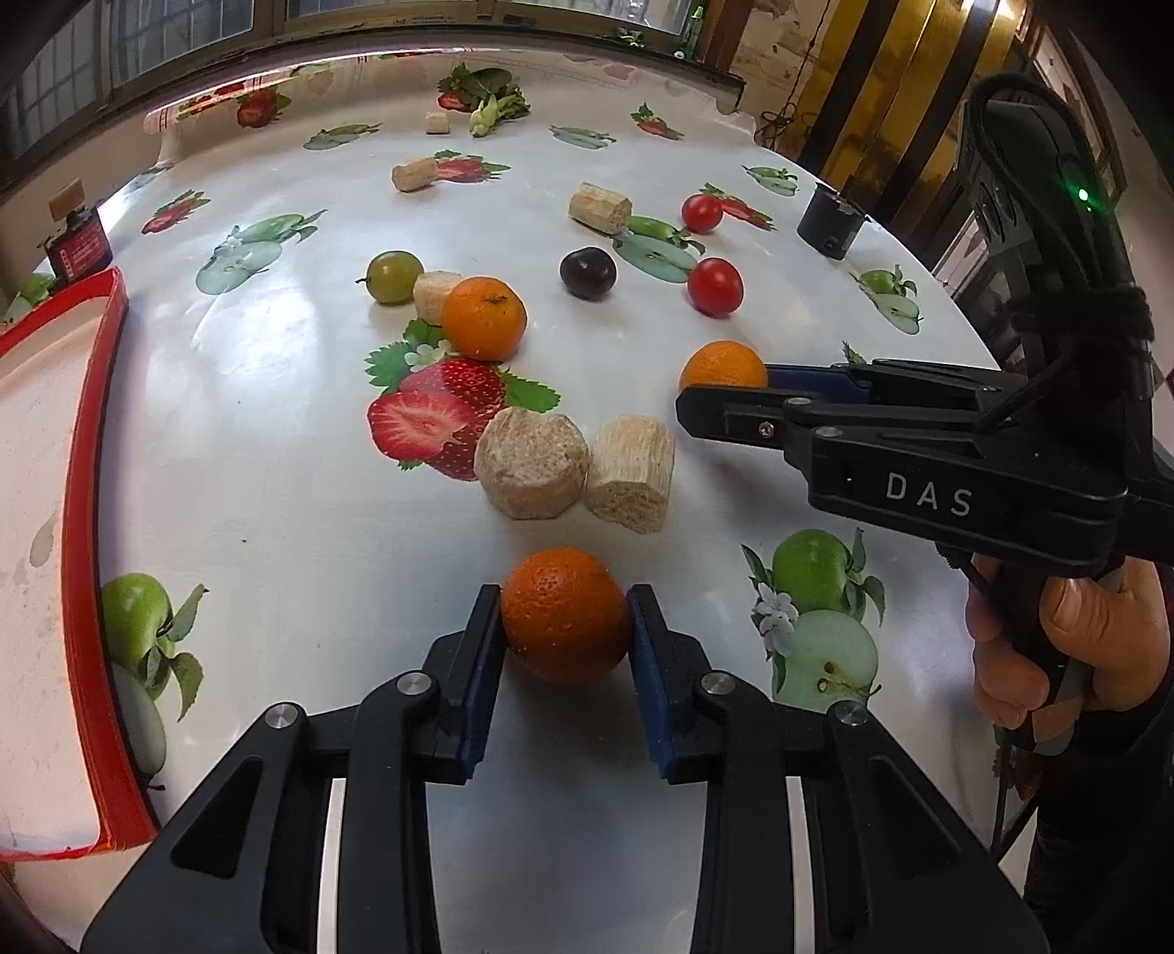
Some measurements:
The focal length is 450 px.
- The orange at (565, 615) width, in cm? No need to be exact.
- around 3 centimeters
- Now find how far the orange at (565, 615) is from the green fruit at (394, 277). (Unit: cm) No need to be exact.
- around 17 centimeters
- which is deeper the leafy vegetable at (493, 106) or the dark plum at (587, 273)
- the leafy vegetable
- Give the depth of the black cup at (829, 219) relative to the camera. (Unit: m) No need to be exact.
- around 0.33 meters
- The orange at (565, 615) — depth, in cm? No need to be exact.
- around 10 centimeters
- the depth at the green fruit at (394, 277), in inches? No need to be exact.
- around 7 inches
